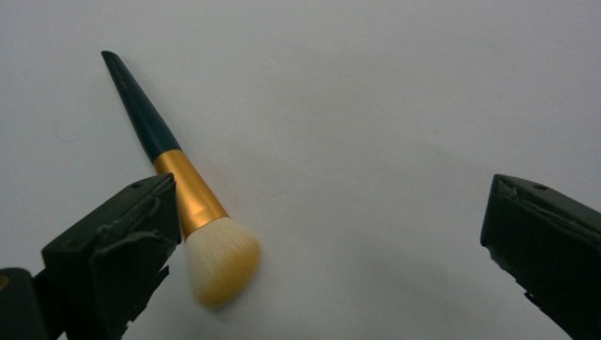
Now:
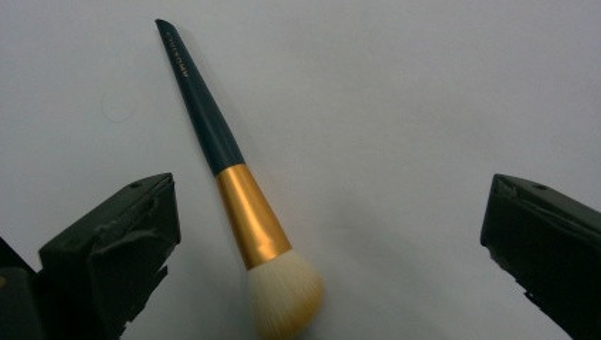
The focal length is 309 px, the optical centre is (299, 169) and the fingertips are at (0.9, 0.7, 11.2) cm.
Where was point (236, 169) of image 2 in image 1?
[169, 153]
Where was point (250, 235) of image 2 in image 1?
[183, 207]
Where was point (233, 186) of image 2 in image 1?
[167, 167]
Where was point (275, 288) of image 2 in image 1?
[207, 247]
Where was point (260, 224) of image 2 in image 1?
[193, 196]
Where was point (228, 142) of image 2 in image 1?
[164, 134]
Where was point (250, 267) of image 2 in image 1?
[186, 235]
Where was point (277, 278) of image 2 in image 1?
[210, 238]
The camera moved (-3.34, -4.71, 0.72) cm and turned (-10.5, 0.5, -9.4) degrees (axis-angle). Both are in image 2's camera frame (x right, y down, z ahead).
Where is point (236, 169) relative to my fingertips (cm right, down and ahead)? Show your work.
In image 1: (169, 153)
Lens distortion: small
Without the rotation = (169, 153) rotated by (10.5, -0.5, 9.4) degrees = (171, 73)
Shift in y = 73 - 169 = -96 px
Pixels from centre = 73 - 169 = -96 px
Depth = (focal length * move down - pixels from centre * move ahead) / shift = (309 * (-4.71) - (-96) * 0.72) / (-96) = (-1455.39 - (-69.12)) / (-96) = -1386.27 / (-96) = 14.4 cm
Right of the camera = (x - centre x) * depth / focal length = (236 - 299) * 14.4 / 309 = -2.9 cm
Down from the camera = (y - centre y) * depth / focal length = (169 - 169) * 14.4 / 309 = 0.0 cm
From the fingertips = (right, down, depth) - fingertips = (-2.9, 0.0, 14.4) - (0.9, 0.7, 11.2) = (-3.8, -0.7, 3.2) cm
Would closing now pinch that exact spot? no
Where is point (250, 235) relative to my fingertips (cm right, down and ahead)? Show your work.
In image 1: (183, 207)
Lens distortion: small
Without the rotation = (183, 207) rotated by (10.5, -0.5, 9.4) degrees = (180, 131)
Shift in y = 131 - 235 = -104 px
Pixels from centre = 131 - 169 = -38 px
Depth = (focal length * move down - pixels from centre * move ahead) / shift = (309 * (-4.71) - (-38) * 0.72) / (-104) = (-1455.39 - (-27.36)) / (-104) = -1428.03 / (-104) = 13.7 cm
Right of the camera = (x - centre x) * depth / focal length = (250 - 299) * 13.7 / 309 = -2.2 cm
Down from the camera = (y - centre y) * depth / focal length = (235 - 169) * 13.7 / 309 = 2.9 cm
From the fingertips = (right, down, depth) - fingertips = (-2.2, 2.9, 13.7) - (0.9, 0.7, 11.2) = (-3.1, 2.2, 2.5) cm
Would closing now pinch that exact spot? no
